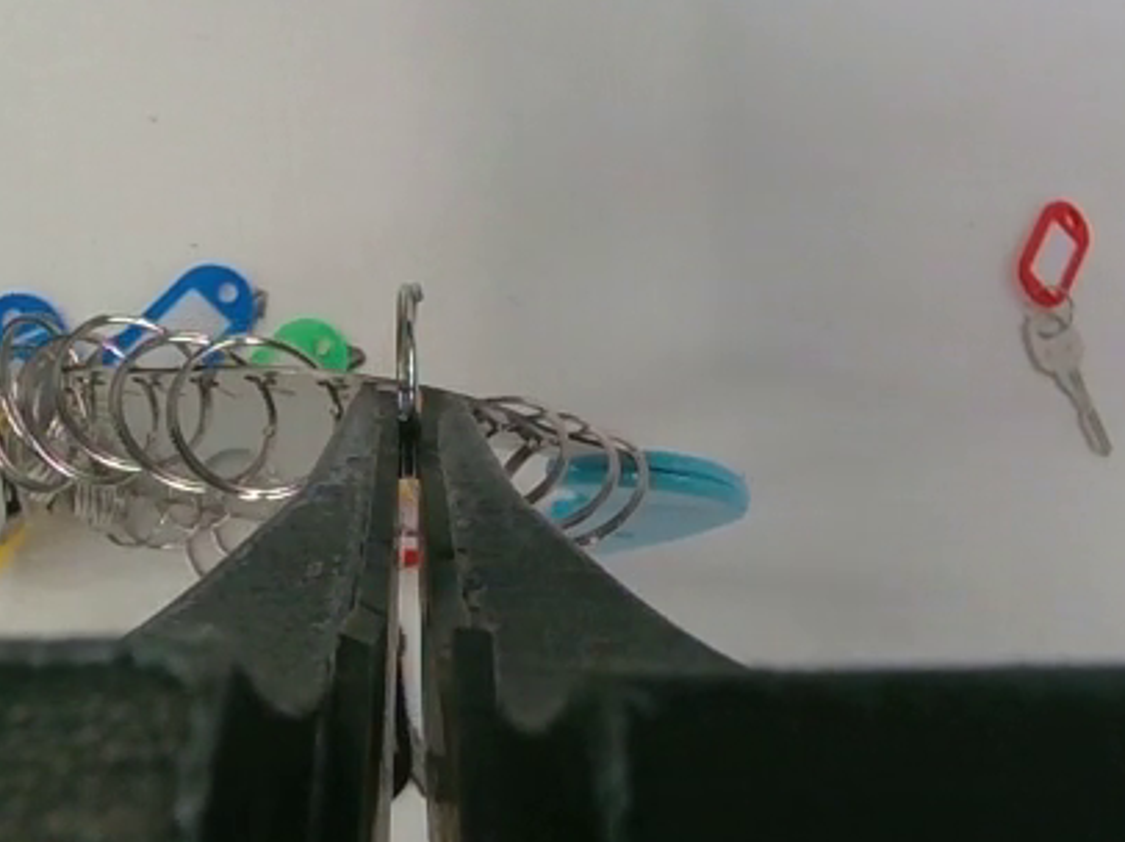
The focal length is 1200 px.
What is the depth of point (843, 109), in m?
0.416
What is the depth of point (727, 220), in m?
0.386
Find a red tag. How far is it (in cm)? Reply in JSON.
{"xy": [1054, 253], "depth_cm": 43.1}
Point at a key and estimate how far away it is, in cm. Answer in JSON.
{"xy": [1054, 342], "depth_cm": 41.9}
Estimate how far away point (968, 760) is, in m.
0.032
